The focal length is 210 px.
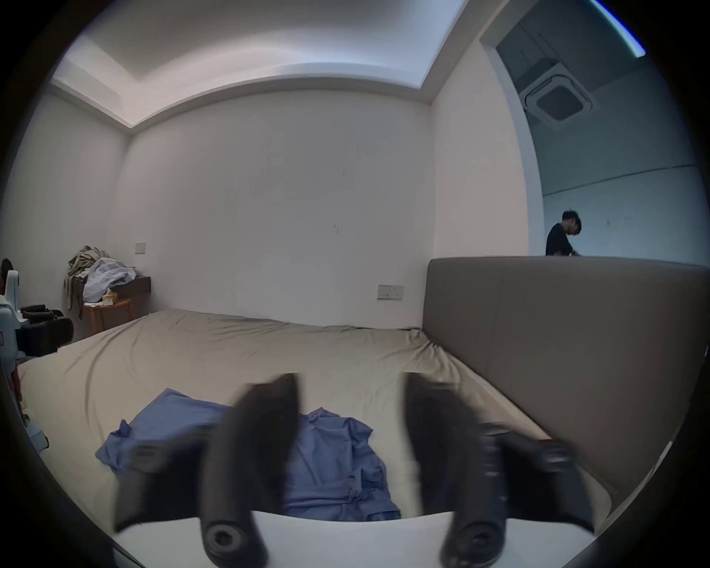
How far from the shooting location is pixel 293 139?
1.234 meters

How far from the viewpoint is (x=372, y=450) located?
0.381 metres

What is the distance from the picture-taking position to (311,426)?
43.7cm

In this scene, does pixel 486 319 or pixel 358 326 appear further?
pixel 358 326

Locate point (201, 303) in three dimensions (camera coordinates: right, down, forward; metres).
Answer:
(-1.144, 0.139, 1.293)

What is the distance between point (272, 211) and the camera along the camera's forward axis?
1.280m

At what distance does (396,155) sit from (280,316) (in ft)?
4.582

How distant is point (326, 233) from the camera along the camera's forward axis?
4.333ft

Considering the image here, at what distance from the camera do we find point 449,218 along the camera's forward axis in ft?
3.780

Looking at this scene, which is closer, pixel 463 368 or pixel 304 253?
pixel 463 368

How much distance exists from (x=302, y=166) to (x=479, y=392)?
1593 mm

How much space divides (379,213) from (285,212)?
623mm

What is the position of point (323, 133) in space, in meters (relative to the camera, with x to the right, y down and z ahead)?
(-0.230, -1.085, 1.245)

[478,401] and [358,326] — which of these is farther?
[358,326]

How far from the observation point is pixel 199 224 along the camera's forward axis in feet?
4.062

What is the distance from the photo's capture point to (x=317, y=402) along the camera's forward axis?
574mm

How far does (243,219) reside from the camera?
4.158ft

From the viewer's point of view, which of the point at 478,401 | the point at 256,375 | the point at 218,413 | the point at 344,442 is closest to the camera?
the point at 344,442

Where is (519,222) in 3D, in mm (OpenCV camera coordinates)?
(613, -231, 602)

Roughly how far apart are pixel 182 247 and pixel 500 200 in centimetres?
202.0

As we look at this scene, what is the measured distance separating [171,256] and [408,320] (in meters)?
1.900

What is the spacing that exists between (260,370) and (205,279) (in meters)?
0.996

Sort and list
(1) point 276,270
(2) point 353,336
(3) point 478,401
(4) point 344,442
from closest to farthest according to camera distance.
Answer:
(4) point 344,442 → (3) point 478,401 → (2) point 353,336 → (1) point 276,270
